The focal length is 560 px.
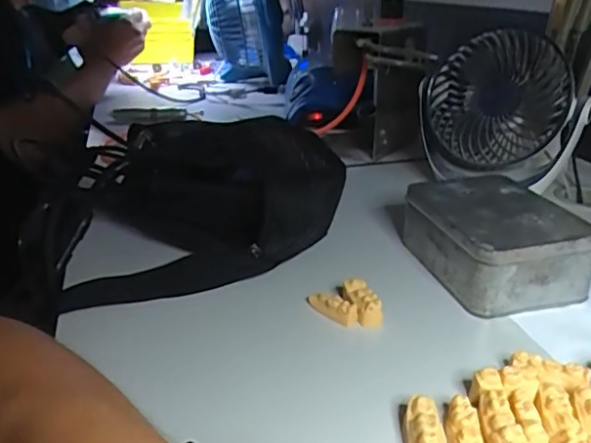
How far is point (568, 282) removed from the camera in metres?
0.37

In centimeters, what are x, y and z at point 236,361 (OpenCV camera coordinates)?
(-4.8, 11.6, 46.0)

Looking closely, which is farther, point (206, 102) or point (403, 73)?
point (206, 102)

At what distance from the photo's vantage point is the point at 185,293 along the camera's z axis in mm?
390

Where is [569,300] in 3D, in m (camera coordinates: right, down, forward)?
(0.186, 0.054, 0.379)

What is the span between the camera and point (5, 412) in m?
0.19

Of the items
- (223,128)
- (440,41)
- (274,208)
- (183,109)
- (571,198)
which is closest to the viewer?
(274,208)

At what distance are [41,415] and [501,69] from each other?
19.57 inches

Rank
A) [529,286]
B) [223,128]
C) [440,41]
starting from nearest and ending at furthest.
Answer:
1. [529,286]
2. [223,128]
3. [440,41]

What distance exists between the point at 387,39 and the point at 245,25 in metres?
0.42

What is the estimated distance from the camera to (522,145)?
0.55 metres

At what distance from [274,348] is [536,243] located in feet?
0.73

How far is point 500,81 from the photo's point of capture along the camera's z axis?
536 millimetres

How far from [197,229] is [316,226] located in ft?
0.32

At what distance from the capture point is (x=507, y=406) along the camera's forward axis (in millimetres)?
273

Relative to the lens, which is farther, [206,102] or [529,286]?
[206,102]

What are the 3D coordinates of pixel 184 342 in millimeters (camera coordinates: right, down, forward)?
(-86, 94, 432)

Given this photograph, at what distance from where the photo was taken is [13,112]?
72.6cm

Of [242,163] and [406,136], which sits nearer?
[242,163]

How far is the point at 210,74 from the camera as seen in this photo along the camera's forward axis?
3.377 ft

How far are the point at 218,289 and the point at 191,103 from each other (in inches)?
19.89

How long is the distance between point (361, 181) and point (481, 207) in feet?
0.70

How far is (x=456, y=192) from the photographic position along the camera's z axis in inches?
17.32
